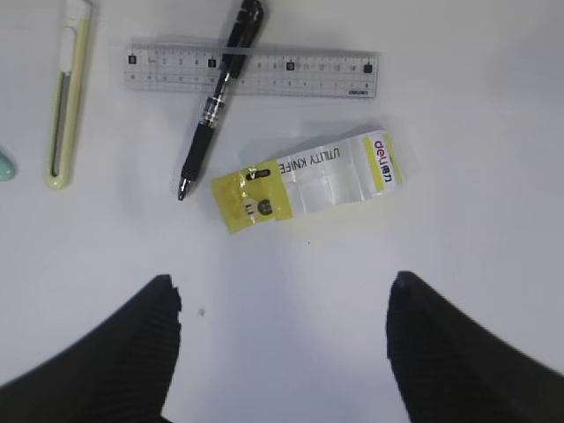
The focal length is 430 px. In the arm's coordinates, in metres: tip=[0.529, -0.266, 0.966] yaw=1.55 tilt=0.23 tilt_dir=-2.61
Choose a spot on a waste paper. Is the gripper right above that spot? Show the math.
Waste paper: pixel (304, 180)
Going straight down, the gripper lands at: (304, 181)
Error right in the picture ≈ 0.000 m
Error up in the picture ≈ 0.001 m
Picture right, in the arm's axes = (cos(yaw), sin(yaw)) = (cos(1.55), sin(1.55)) = (0.021, 1.000)
Picture up, in the arm's axes = (-sin(yaw), cos(yaw)) = (-1.000, 0.021)
Move = error right × picture right + error up × picture up = 0.000 × (0.021, 1.000) + 0.001 × (-1.000, 0.021) = (-0.001, 0.000) m
New position = tip + move = (0.529, -0.266) + (-0.001, 0.000) = (0.528, -0.266) m
Length of the move = √((-0.001)² + 0.000²) = 0.001 m
Lined up (within 0.02 m)? 0.001 < 0.02, so yes
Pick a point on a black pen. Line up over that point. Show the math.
Black pen: pixel (219, 98)
Going straight down, the gripper lands at: (304, 181)
Error right in the picture ≈ -0.057 m
Error up in the picture ≈ 0.050 m
Picture right, in the arm's axes = (cos(yaw), sin(yaw)) = (cos(1.55), sin(1.55)) = (0.021, 1.000)
Picture up, in the arm's axes = (-sin(yaw), cos(yaw)) = (-1.000, 0.021)
Move = error right × picture right + error up × picture up = -0.057 × (0.021, 1.000) + 0.050 × (-1.000, 0.021) = (-0.051, -0.056) m
New position = tip + move = (0.529, -0.266) + (-0.051, -0.056) = (0.478, -0.322) m
Length of the move = √((-0.051)² + (-0.056)²) = 0.076 m
Already lined up (within 0.02 m)? 0.076 ≥ 0.02, so no
